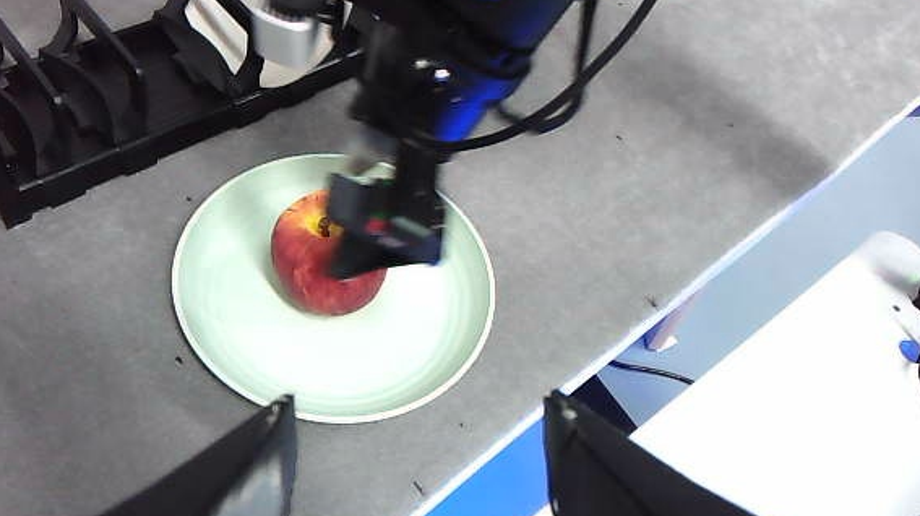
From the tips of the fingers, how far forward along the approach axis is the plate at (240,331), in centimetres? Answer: roughly 29.0cm
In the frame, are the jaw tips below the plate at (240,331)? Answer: yes
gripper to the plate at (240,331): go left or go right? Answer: left
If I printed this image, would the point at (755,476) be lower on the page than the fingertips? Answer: yes
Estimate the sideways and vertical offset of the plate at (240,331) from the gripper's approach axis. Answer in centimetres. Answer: left by 10.9cm; down by 12.0cm
